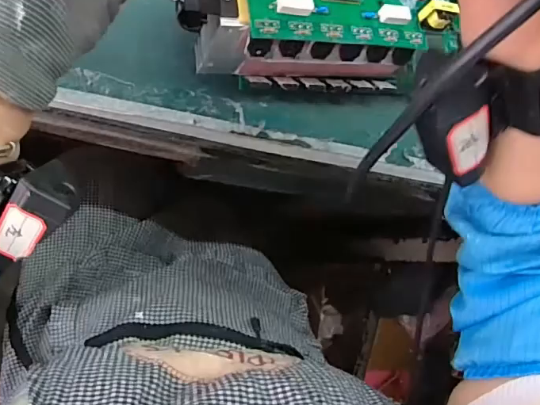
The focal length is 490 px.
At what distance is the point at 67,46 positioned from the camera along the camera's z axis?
0.685 ft

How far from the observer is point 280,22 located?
28.8 cm

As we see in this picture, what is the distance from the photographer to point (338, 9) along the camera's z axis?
1.001ft

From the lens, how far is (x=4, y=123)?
215mm

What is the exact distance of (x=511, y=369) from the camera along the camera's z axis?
0.792 ft

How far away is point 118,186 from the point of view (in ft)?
1.857

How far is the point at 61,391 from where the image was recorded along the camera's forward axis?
0.238 meters

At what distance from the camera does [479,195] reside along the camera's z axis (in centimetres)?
27.8

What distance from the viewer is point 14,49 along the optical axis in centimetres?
18.5
